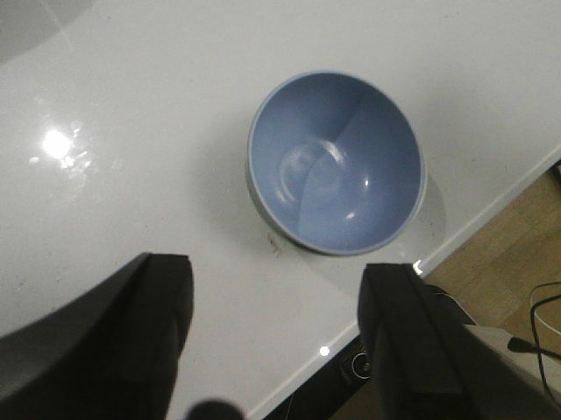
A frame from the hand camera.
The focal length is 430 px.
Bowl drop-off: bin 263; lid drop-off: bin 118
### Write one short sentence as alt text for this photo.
An empty blue bowl sits near the edge of a pale, shiny surface, with dark gripper fingers in the foreground.

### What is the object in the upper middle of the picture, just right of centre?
A blue bowl

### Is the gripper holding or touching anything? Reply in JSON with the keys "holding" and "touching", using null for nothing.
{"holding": null, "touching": null}

### Between the spot at (113, 401) and the spot at (233, 22), which is further from where the shot was taken?
The spot at (233, 22)

### What's the distance from my viewpoint to the spot at (211, 154) in metres? Roughly is fine.
0.37m

### Distance of the spot at (330, 96) from the lens in metres? Roughly is fine.
0.33m

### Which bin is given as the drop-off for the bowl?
Bin 263

### Ranking the spot at (382, 53) and the spot at (31, 278) by distance from the camera, which comes out farther?
The spot at (382, 53)

